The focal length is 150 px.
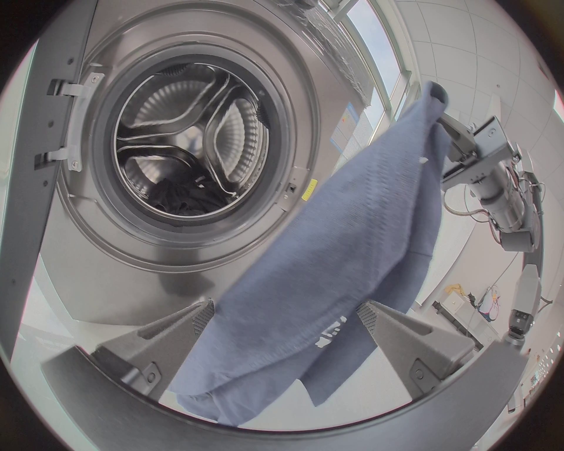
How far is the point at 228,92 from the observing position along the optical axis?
36.2 centimetres

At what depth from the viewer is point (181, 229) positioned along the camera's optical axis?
0.26m

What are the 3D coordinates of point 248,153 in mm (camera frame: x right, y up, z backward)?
(-126, 273, -543)

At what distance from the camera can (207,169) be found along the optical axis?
0.47 m

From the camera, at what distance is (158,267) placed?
235 millimetres

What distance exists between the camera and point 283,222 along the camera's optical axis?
363mm

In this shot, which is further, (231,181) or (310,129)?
(231,181)

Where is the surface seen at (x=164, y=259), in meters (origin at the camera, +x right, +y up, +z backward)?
(-0.219, -0.065, -0.239)

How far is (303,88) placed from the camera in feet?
0.70

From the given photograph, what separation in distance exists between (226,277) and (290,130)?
34.9 cm

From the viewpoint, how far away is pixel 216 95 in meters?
0.35

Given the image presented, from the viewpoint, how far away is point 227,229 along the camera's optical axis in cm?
28.6

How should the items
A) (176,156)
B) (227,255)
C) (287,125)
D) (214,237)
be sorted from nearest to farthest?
(287,125) → (214,237) → (227,255) → (176,156)

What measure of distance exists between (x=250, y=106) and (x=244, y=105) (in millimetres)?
25

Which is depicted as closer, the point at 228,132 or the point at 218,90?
the point at 218,90

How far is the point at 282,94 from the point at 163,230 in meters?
0.30

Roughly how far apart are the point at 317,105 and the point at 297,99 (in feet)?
0.15

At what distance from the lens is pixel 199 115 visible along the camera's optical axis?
1.142 feet

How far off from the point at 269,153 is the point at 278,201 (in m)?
0.10

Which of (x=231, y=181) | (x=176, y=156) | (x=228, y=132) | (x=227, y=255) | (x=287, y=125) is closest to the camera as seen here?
(x=287, y=125)

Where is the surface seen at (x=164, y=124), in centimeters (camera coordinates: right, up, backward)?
(-33.0, 28.3, -31.2)

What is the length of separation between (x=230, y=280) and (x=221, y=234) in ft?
0.47

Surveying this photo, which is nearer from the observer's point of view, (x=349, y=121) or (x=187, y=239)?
(x=187, y=239)
